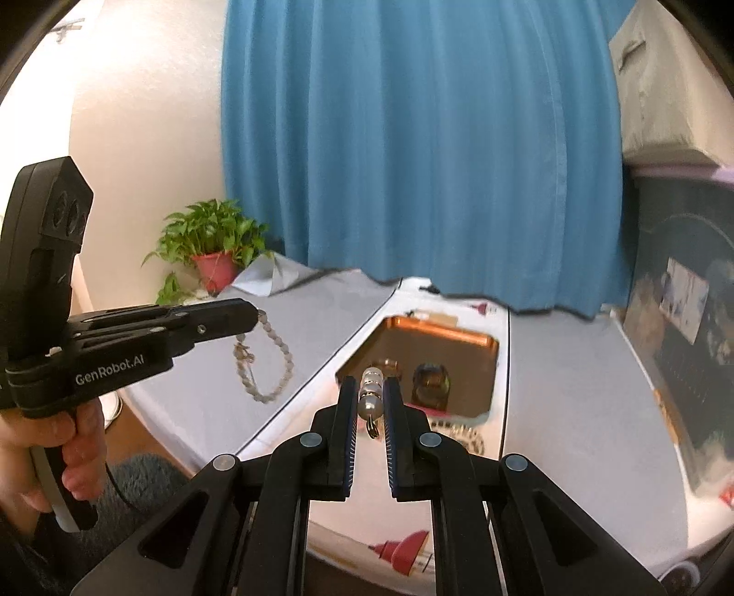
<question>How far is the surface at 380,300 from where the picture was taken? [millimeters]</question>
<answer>approx. 763 millimeters</answer>
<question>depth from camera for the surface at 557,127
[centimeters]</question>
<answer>approx. 42.1 centimeters</answer>
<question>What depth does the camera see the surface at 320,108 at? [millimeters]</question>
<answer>approx. 655 millimeters</answer>
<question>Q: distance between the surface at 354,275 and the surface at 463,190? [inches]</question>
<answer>approx. 17.4 inches</answer>
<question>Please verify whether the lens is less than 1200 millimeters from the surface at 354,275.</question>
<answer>yes</answer>
